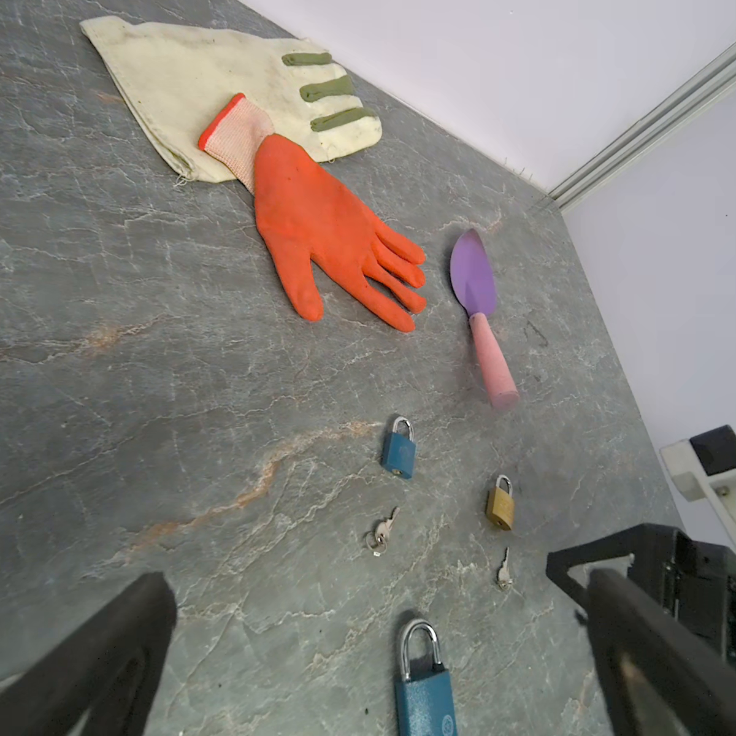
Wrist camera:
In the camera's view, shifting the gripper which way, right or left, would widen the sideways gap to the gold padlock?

Left.

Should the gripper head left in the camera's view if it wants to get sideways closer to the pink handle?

No.

